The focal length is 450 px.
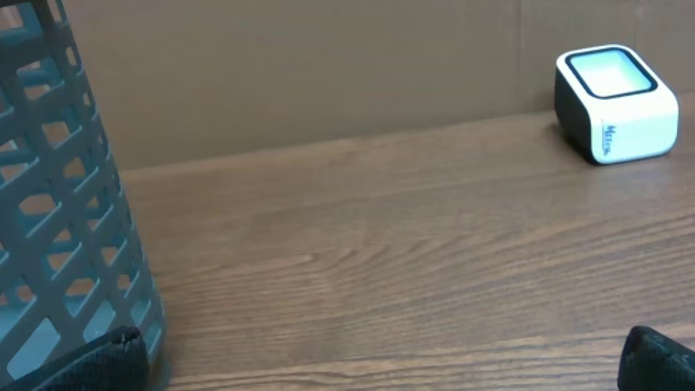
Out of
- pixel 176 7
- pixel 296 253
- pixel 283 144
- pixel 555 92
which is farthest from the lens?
pixel 283 144

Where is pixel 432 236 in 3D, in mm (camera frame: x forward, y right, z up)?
(401, 76, -37)

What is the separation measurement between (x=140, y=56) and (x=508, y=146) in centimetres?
48.3

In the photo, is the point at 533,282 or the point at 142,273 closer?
the point at 142,273

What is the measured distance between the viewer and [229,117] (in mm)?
634

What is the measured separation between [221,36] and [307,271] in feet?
1.15

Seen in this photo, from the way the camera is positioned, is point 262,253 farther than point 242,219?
No

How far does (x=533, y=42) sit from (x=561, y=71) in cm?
10.0

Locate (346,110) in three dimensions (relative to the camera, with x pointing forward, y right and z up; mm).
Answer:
(615, -1, 116)

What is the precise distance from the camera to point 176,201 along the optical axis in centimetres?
55.0

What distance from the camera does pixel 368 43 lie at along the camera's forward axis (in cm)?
56.9

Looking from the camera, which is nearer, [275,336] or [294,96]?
[275,336]

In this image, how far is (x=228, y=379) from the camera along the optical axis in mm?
309

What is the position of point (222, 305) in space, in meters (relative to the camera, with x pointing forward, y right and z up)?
(0.374, -0.101, -0.090)

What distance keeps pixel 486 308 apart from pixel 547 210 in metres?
0.14

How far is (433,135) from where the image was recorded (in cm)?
58.1

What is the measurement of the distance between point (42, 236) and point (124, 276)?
0.285ft

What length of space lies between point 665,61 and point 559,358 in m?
0.48

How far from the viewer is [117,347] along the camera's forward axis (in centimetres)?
8.9

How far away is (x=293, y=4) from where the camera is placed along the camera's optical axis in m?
0.55

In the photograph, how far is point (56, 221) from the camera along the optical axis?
207mm

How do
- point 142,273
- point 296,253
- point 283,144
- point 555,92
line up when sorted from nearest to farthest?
point 142,273, point 296,253, point 555,92, point 283,144

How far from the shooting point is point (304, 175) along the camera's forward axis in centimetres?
54.7
